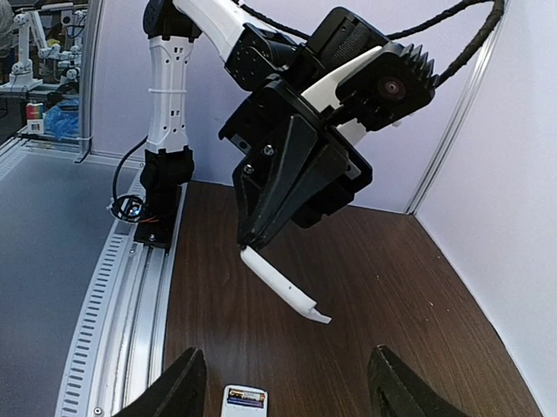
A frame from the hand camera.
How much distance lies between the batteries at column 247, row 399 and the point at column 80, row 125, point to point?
roughly 70.3 centimetres
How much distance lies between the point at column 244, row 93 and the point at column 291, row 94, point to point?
roughly 54.4 centimetres
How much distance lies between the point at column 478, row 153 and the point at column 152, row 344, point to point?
roughly 90.7 centimetres
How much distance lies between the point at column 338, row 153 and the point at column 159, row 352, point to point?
roughly 33.8 centimetres
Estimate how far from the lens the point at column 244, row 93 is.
roughly 67.4 centimetres
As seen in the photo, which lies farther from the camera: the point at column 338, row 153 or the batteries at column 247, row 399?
the batteries at column 247, row 399
